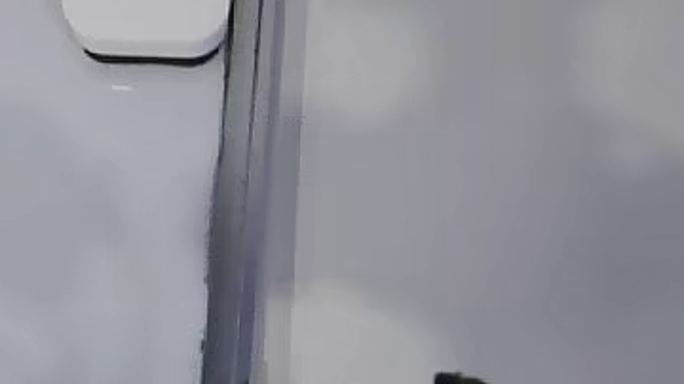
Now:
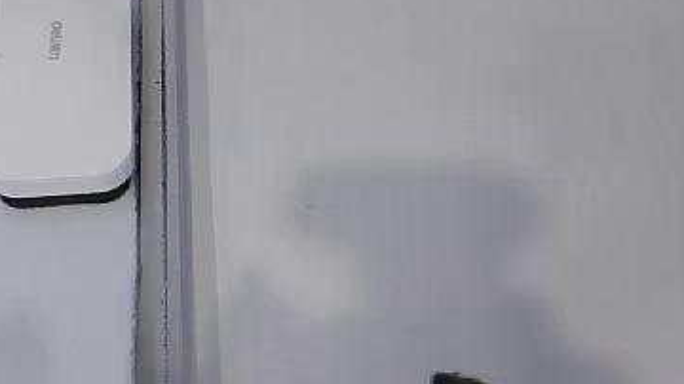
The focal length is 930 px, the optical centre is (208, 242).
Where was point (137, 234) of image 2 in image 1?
[224, 105]
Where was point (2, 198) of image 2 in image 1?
[90, 54]
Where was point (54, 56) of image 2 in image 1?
out of view
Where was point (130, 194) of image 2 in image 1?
[219, 60]
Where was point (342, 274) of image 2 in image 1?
[431, 171]
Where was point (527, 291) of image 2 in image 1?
[624, 209]
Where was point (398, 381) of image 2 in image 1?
[473, 290]
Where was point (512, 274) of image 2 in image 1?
[611, 189]
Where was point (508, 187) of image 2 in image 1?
[624, 89]
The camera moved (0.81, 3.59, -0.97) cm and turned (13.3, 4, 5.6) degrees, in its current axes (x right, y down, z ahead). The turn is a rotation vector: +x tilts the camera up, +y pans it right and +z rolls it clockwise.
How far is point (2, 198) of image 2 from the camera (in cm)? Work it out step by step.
Match in image 1: (90, 54)
Lens distortion: small
With the camera's turn undone = (90, 54) rotated by (-13.3, -4, -5.6) degrees = (19, 287)
Parallax in y = 287 - 198 = 89 px
Pixels from centre = 287 - 242 = 45 px
Depth = (focal length * move down - pixels from centre * move ahead) / parallax = (930 * 3.59 - 45 * (-0.97)) / 89 = (3338.7 - (-43.65)) / 89 = 3382.35 / 89 = 38.0 cm
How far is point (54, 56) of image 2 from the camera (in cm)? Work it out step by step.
Match in image 1: out of view, so can't triangulate
Depth ~ 40.3 cm
